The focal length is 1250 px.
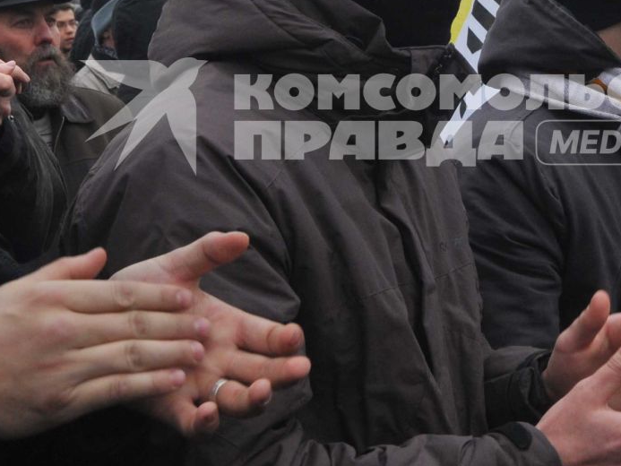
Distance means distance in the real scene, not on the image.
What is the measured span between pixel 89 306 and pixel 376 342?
2.00 feet

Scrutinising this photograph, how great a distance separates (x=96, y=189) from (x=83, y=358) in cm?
56

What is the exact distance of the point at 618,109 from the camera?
2.61 metres

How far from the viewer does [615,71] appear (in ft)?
8.87

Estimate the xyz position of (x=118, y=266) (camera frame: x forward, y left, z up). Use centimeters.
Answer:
(175, 26, -4)

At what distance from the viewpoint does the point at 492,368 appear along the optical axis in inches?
86.7

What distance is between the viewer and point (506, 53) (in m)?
2.76

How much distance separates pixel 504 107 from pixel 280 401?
1.18 meters

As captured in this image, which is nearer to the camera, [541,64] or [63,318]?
[63,318]

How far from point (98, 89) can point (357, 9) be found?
3.01 metres

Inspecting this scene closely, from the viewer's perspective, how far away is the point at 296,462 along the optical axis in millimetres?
1699

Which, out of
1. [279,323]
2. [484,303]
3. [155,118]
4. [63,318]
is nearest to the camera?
[63,318]

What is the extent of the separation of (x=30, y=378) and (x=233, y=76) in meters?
0.71

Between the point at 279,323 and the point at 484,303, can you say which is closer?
the point at 279,323

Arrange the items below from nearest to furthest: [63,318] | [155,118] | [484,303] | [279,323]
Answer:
[63,318], [279,323], [155,118], [484,303]

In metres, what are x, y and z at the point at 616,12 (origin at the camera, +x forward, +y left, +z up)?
(2.80, -0.70, 0.50)

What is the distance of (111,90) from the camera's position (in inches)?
198

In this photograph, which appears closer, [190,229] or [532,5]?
[190,229]

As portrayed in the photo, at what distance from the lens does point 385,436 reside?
73.0 inches

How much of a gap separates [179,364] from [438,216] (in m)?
0.84

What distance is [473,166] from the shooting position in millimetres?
2588

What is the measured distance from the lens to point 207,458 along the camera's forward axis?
1.68 meters

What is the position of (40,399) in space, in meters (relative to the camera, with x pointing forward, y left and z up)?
(1.34, 0.28, -0.17)
